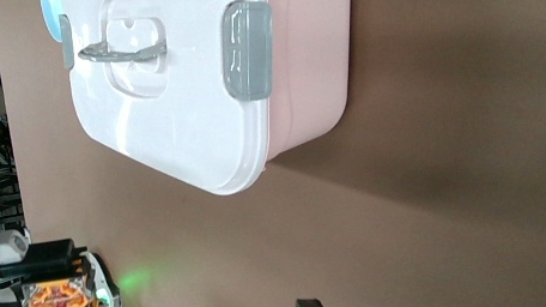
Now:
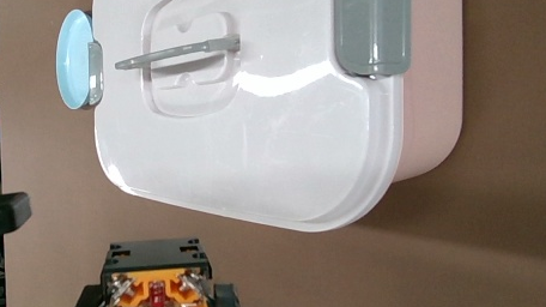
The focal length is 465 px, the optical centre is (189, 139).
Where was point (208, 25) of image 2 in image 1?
[145, 28]
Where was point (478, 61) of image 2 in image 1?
[362, 50]
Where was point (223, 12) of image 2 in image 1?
[155, 19]
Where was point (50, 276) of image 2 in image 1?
[57, 184]
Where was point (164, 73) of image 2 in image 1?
[118, 58]
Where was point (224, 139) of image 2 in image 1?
[161, 120]
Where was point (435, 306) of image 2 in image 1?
[329, 228]
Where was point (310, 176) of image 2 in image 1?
[213, 159]
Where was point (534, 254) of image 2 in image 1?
[388, 198]
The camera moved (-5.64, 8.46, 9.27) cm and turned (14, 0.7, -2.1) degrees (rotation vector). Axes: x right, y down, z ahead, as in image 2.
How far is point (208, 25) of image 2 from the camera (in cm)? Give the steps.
Same point in image 1: (145, 28)
Lens distortion: small
With the camera's turn undone = (145, 28) rotated by (-14, -0.7, 2.1) degrees = (142, 142)
Disparity in y = 142 - 25 = 117 px
Pixels from centre = 142 - 139 = 3 px
Depth = (focal length * move down - pixels from centre * move ahead) / disparity = (465 * 8.46 - 3 * 9.27) / 117 = (3933.9 - 27.81) / 117 = 3906.09 / 117 = 33.4 cm
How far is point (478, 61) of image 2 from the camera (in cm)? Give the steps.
Same point in image 1: (362, 50)
Lens distortion: small
With the camera's turn undone = (362, 50) rotated by (-14, -0.7, 2.1) degrees = (354, 171)
Disparity in x = 354 - 478 = -124 px
Pixels from centre = 354 - 189 = 165 px
Depth = (focal length * move right - pixels from centre * move ahead) / disparity = (465 * (-5.64) - 165 * 9.27) / (-124) = (-2622.6 - 1529.55) / (-124) = -4152.15 / (-124) = 33.5 cm
